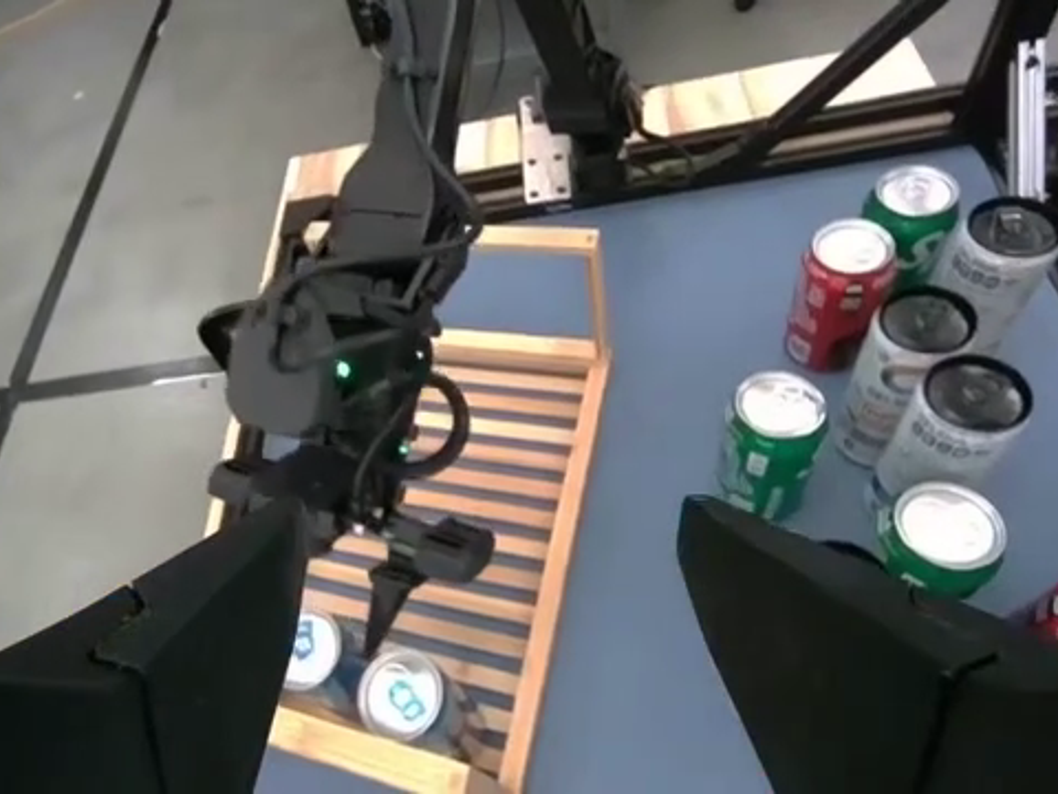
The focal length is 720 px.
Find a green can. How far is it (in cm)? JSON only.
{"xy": [776, 415], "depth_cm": 47.3}
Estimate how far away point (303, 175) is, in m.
0.99
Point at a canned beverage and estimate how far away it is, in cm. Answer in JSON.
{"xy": [849, 261], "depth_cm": 53.2}
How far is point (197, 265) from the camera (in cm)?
220.3
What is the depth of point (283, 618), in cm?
9.4
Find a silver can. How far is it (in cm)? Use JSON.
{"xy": [1001, 250], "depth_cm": 46.4}
